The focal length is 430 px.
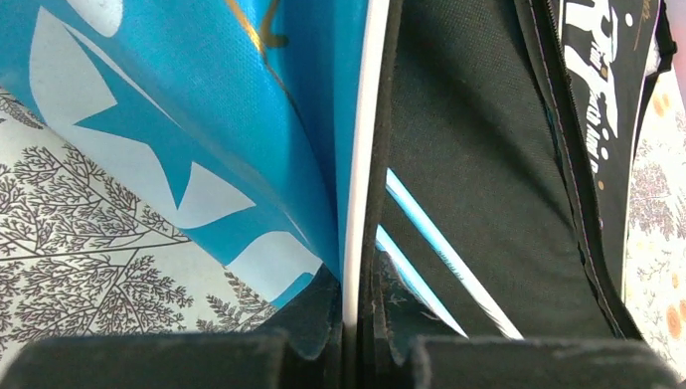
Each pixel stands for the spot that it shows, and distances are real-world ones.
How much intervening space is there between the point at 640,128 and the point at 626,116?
0.282ft

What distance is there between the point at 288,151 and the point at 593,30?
1.572 feet

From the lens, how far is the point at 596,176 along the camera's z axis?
0.37m

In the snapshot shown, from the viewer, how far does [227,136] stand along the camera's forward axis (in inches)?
4.23

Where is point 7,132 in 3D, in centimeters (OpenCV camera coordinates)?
(-13.3, -2.4, 17.7)

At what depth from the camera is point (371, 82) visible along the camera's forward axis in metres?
0.08

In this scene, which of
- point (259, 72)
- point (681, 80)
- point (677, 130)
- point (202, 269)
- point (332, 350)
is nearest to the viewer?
point (332, 350)

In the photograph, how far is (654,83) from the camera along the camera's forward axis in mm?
576

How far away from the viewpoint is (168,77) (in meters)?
0.10

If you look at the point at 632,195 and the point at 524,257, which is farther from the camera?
the point at 632,195

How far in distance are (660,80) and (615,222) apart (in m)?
0.37

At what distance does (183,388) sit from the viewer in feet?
0.10

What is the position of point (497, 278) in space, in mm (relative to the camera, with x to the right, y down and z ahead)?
(91, 49, 246)

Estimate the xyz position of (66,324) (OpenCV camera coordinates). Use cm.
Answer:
(-10.9, 5.1, 17.2)

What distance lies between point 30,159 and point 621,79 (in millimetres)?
558

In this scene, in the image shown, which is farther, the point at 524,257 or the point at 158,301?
the point at 524,257

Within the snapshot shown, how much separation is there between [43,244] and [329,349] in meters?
0.16

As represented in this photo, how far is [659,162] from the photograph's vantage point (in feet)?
1.79

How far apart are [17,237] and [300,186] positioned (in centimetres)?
13.2

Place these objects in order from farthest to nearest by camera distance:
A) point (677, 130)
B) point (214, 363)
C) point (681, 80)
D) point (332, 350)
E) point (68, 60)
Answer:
point (681, 80)
point (677, 130)
point (68, 60)
point (332, 350)
point (214, 363)

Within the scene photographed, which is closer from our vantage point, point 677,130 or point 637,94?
point 637,94

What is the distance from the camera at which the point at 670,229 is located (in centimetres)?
52.5

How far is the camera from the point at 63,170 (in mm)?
184
